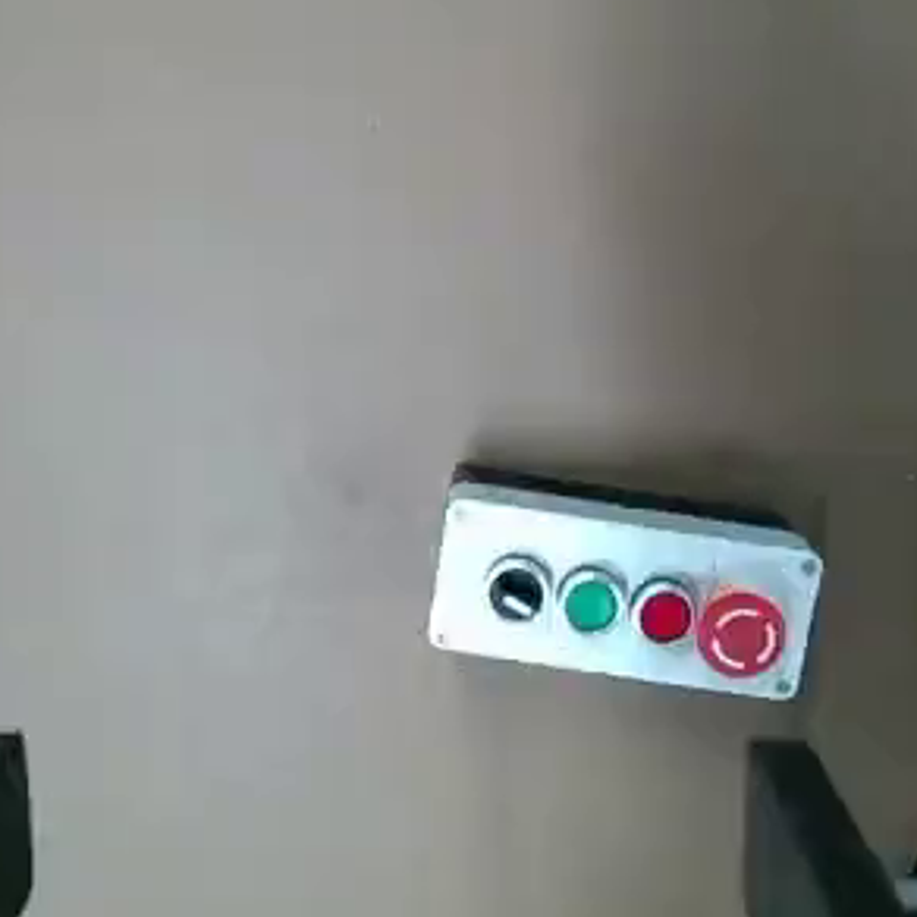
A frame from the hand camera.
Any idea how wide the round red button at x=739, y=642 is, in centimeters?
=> Around 3.7 centimeters, I'd say.
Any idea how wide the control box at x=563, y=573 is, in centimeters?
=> Around 8.1 centimeters, I'd say.
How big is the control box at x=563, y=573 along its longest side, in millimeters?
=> 168 millimeters.
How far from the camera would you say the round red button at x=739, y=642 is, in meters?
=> The depth is 0.528 meters.
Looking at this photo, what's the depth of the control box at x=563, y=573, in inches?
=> Its depth is about 21.5 inches.
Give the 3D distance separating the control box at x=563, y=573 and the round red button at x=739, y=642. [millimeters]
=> My estimate is 82 millimeters.
